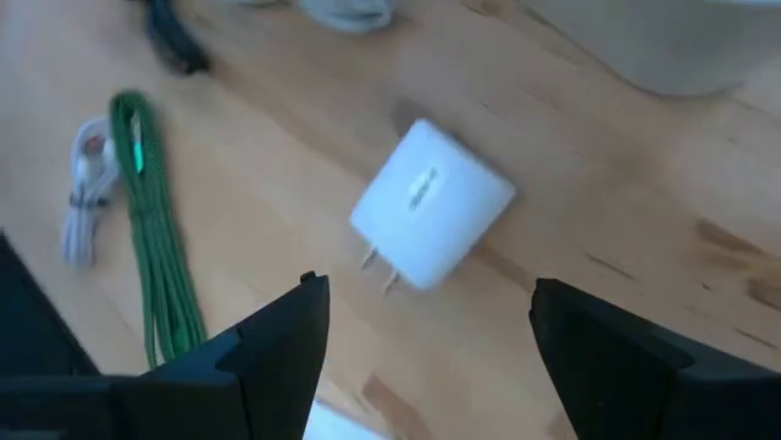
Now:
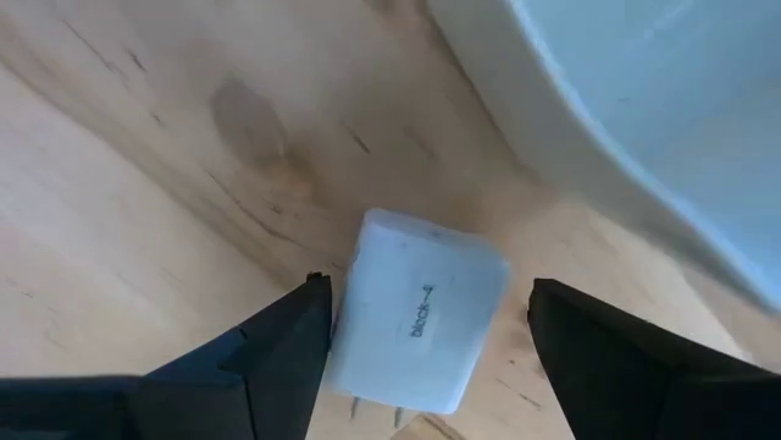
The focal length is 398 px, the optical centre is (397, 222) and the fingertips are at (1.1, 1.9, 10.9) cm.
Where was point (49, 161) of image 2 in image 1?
[326, 181]
